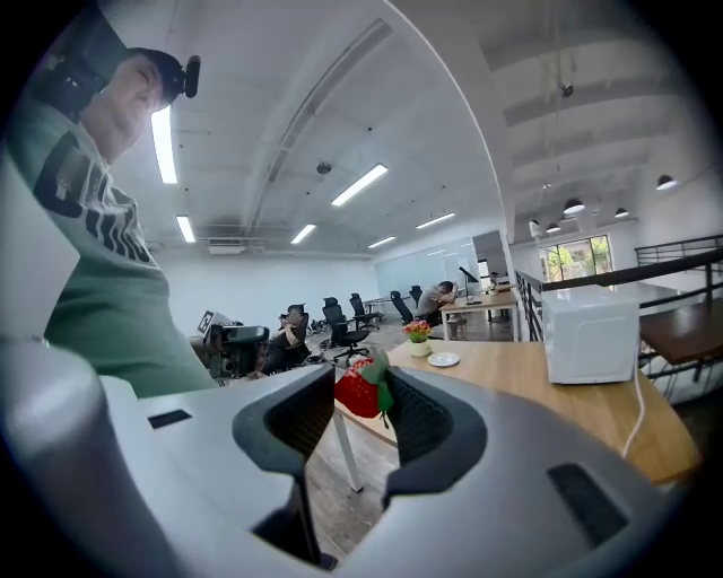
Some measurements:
| depth offset the point at (337,212) relative to the point at (402,306) | 6.0ft |
| the point at (485,320) depth from viewpoint | 11.6ft |
| farther object (the point at (426,233) | the point at (377,184)) | The point at (426,233) |
| the point at (313,292) depth from viewpoint | 18.7ft |
| distance camera to the point at (226,259) | 13.5ft |
